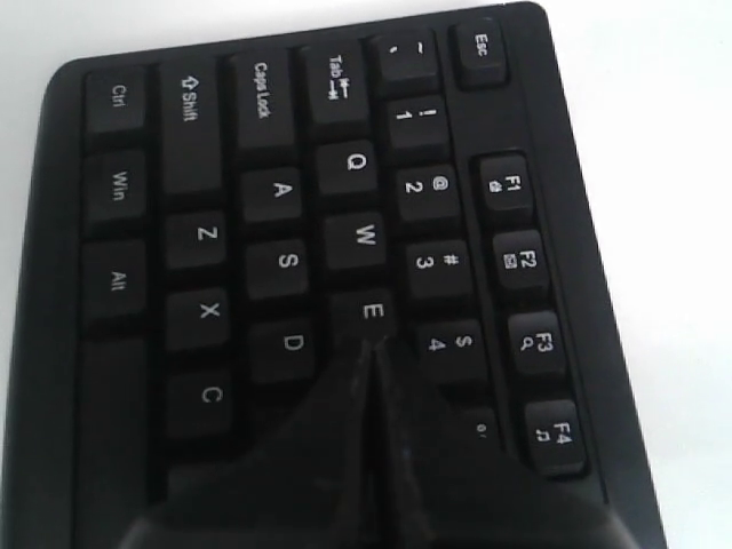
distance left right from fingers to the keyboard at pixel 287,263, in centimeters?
2.0 centimeters to the left
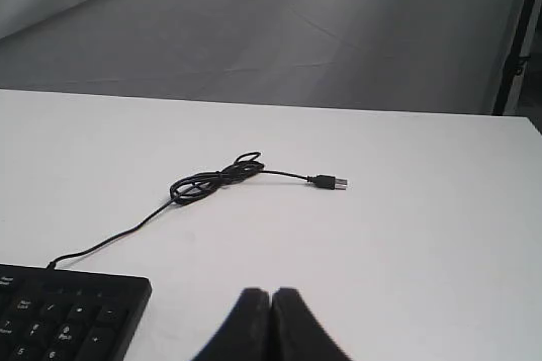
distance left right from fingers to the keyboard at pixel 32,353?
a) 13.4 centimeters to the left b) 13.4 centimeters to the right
a)
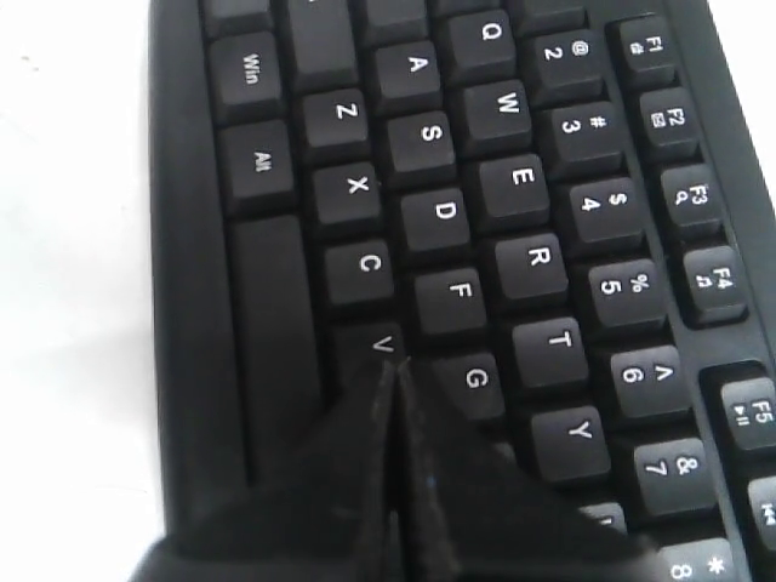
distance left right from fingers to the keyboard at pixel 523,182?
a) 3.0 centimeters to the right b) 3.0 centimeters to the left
a)
